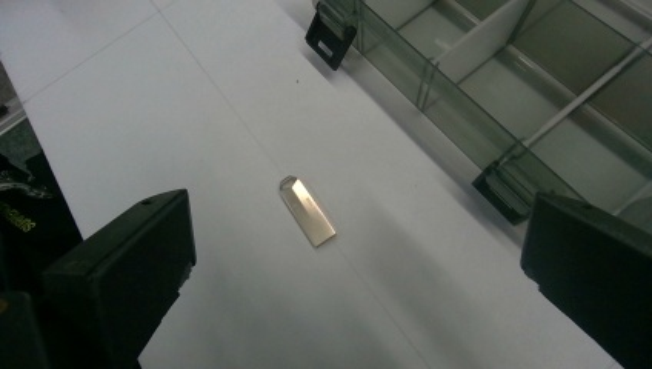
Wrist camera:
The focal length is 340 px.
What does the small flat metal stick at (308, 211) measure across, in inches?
Best guess: 0.5 inches.

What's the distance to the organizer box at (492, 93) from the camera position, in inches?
6.8 inches or so.

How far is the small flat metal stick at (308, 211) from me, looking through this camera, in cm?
I'd estimate 16.9 centimetres.

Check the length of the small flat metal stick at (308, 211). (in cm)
Best guess, 4.0 centimetres.

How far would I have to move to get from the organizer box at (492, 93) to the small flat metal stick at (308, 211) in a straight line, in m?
Looks like 0.114 metres.

